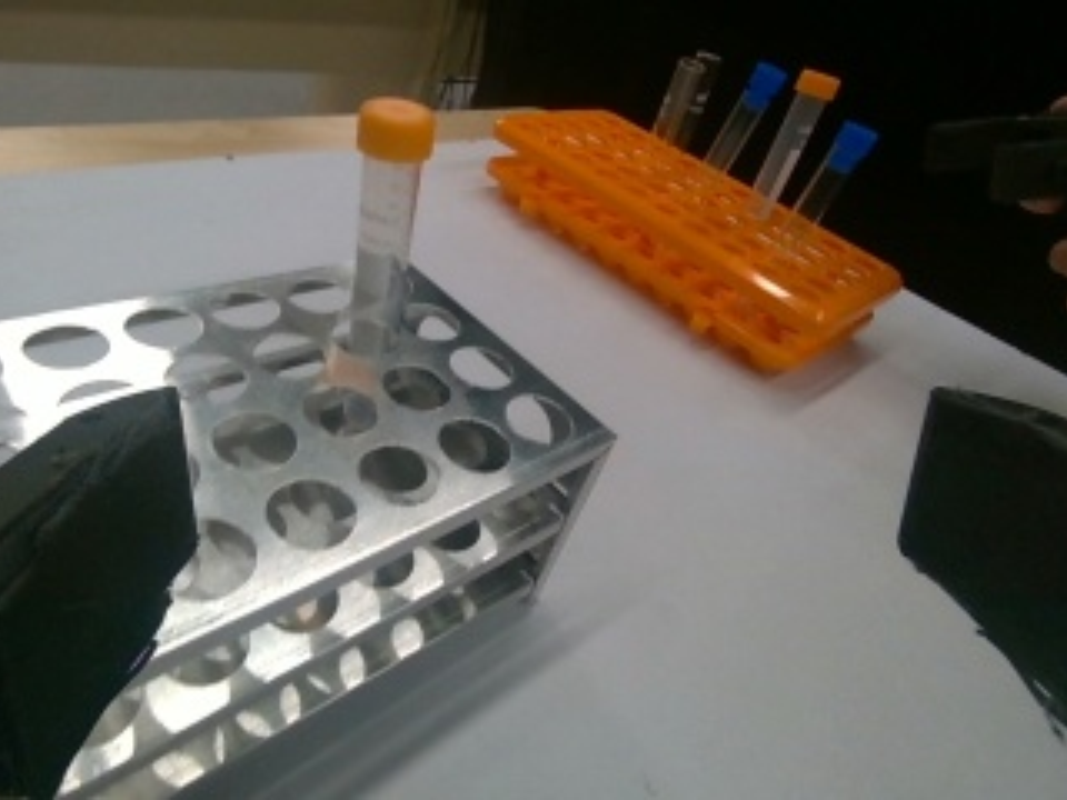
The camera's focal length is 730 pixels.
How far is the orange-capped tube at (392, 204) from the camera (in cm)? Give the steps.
Actual size ≈ 6.6 cm
Endpoints: (387, 345), (396, 99)
Apparent size = √((396 - 387)² + (345 - 99)²) = 246 px
Depth = focal length · actual size / apparent size = 730 · 6.6 / 246 = 19.6 cm
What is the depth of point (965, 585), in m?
0.08
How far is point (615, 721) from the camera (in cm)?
21.4
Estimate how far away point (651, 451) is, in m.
0.32
